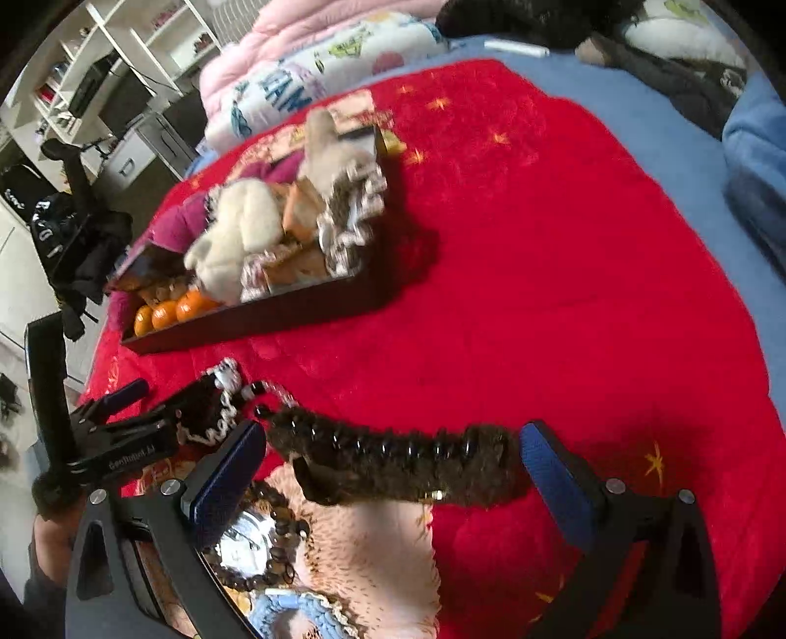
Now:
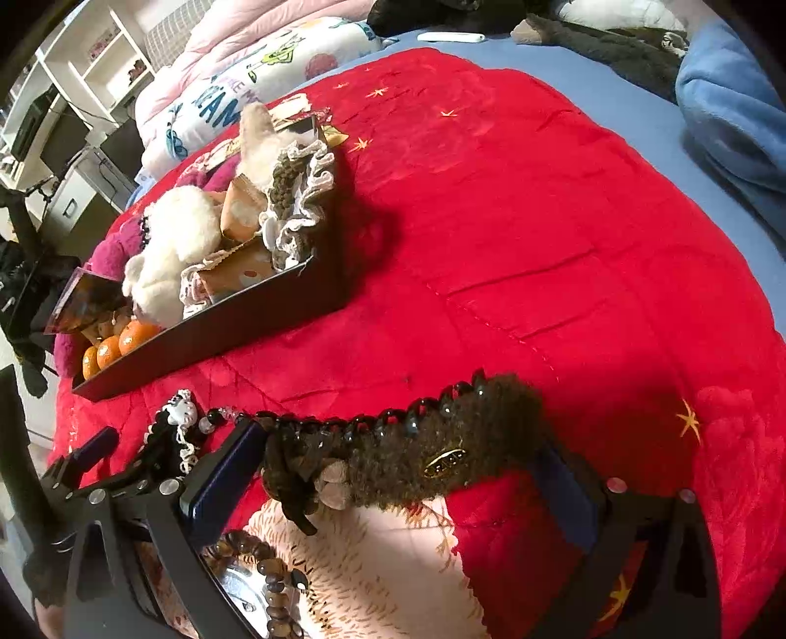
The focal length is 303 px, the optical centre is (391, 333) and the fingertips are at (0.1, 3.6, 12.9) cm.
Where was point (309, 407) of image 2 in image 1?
[340, 389]
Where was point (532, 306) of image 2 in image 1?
[541, 337]
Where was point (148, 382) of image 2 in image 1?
[198, 346]
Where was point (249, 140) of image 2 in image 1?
[313, 143]
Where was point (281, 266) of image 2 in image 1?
[332, 268]
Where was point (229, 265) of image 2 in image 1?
[288, 261]
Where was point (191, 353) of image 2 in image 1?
[243, 328]
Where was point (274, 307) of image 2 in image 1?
[322, 303]
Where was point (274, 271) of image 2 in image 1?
[326, 271]
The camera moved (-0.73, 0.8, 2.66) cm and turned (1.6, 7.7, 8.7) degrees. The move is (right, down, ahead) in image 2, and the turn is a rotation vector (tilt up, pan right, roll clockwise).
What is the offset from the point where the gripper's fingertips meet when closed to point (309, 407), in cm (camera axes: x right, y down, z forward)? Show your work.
Match in image 1: (340, 389)
Lens distortion: small
Corrected for the turn = (340, 389) rotated by (-1.6, -7.7, -8.7) degrees = (307, 410)
Parallax in y = 410 − 407 = 3 px, too small to triangulate
Depth ≈ 13.2 cm
Right of the camera ≈ -3.8 cm
Down from the camera ≈ 3.4 cm
Offset = (right, down, depth) − fingertips = (-3.8, 3.4, 13.2) − (0.1, 3.6, 12.9) = (-3.9, -0.2, 0.3) cm
Between the fingers? maybe
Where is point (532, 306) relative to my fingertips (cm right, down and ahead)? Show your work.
Match in image 1: (541, 337)
Lens distortion: small
Corrected for the turn = (541, 337) rotated by (-1.6, -7.7, -8.7) degrees = (493, 326)
Parallax in x = 493 − 532 = -39 px
Pixels from centre = 493 − 391 = 102 px
Depth = (focal length × move right − pixels from centre × move ahead) ÷ parallax = (303 × (-0.73) − 102 × 2.66) ÷ (-39) = (-221.19 − 271.32) ÷ (-39) = -492.51 ÷ (-39) = 12.6 cm
Right of the camera ≈ 6.4 cm
Down from the camera ≈ -1.2 cm
Offset = (right, down, depth) − fingertips = (6.4, -1.2, 12.6) − (0.1, 3.6, 12.9) = (6.3, -4.8, -0.3) cm
Between the fingers? no
